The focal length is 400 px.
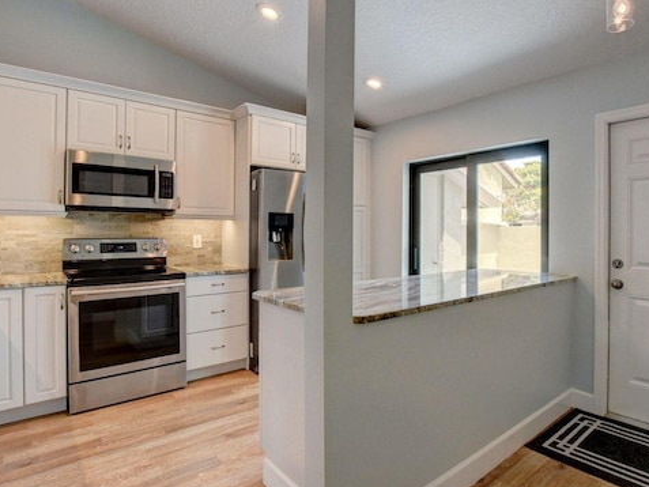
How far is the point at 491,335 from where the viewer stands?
2.02 m

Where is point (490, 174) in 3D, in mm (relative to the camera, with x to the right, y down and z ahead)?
(1454, -601, 3324)

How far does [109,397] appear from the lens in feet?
9.84

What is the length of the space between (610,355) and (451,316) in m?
1.57

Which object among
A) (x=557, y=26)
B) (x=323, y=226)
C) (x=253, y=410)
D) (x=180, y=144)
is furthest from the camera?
(x=180, y=144)

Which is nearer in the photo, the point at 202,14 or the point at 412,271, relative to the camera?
the point at 202,14

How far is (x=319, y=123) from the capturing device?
1360 millimetres

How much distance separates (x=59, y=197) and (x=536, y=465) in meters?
3.48

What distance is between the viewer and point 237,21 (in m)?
2.98

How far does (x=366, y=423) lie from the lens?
154 centimetres

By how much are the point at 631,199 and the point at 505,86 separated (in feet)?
4.09

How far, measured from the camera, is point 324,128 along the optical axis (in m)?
1.34

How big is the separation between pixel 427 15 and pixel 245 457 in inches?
110

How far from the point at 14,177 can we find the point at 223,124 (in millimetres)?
1572

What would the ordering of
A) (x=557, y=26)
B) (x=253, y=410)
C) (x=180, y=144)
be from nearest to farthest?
(x=557, y=26)
(x=253, y=410)
(x=180, y=144)

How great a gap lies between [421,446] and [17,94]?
330 cm

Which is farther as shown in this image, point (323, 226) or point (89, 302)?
point (89, 302)

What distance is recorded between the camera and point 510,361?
7.03 ft

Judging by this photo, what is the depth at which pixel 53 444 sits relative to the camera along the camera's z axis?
250cm

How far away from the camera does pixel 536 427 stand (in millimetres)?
2339

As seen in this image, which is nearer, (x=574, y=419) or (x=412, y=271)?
(x=574, y=419)

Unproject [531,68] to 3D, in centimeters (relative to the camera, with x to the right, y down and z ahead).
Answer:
(149, -126, 267)

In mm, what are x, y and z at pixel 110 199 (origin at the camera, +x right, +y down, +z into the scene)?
(-1592, -341, 3149)
